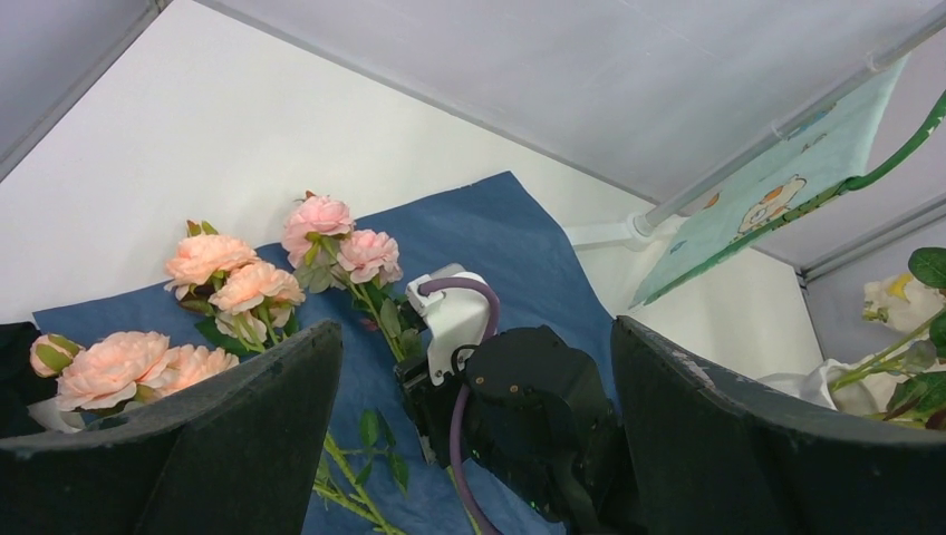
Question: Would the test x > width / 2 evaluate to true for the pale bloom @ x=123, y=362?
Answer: no

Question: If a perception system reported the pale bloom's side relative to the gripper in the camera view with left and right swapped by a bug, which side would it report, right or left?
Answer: right

